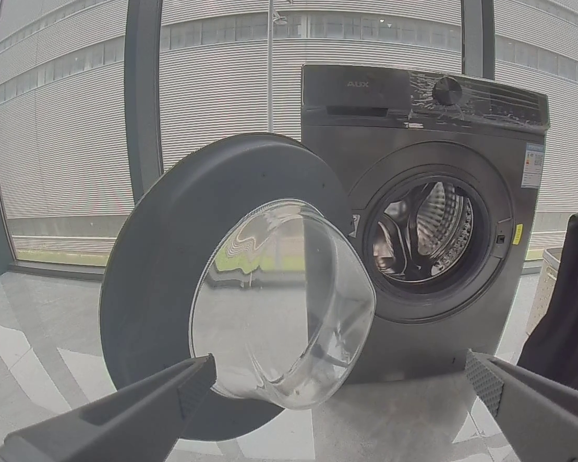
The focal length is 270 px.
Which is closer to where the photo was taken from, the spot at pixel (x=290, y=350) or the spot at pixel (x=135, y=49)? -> For the spot at pixel (x=290, y=350) versus the spot at pixel (x=135, y=49), closer to the camera is the spot at pixel (x=290, y=350).
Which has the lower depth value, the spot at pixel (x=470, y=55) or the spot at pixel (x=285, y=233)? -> Of the spot at pixel (x=285, y=233) and the spot at pixel (x=470, y=55), the one nearer the lens is the spot at pixel (x=285, y=233).
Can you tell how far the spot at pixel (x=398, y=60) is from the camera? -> From the viewpoint of this photo, the spot at pixel (x=398, y=60) is 98.2 centimeters away.
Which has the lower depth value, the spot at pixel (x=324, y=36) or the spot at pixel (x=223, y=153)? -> From the camera's viewpoint, the closer of the spot at pixel (x=324, y=36) and the spot at pixel (x=223, y=153) is the spot at pixel (x=223, y=153).
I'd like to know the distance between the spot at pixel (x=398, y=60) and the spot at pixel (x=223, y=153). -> As the crow flies, the spot at pixel (x=398, y=60) to the spot at pixel (x=223, y=153) is 110.1 centimeters.
